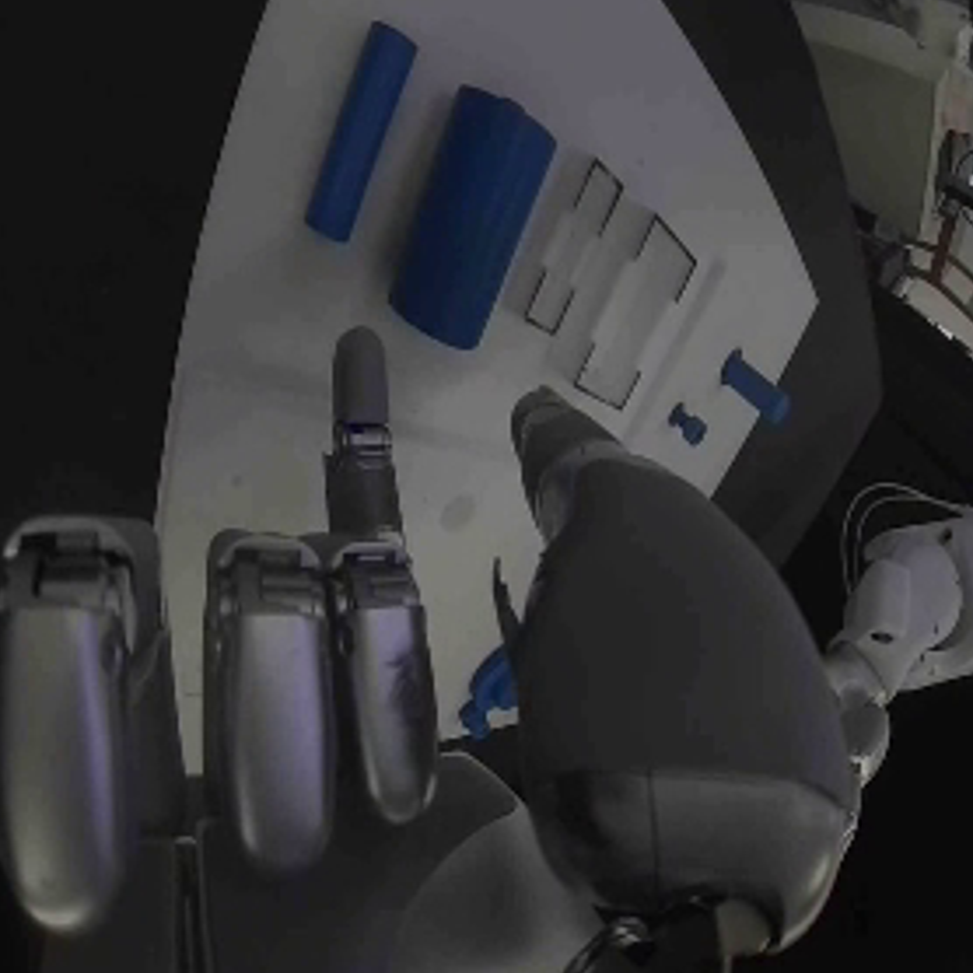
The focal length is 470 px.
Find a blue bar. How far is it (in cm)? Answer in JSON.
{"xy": [376, 89], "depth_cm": 11.2}
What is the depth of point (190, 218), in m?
0.12
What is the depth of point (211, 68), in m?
0.10
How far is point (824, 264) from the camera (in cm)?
27.0
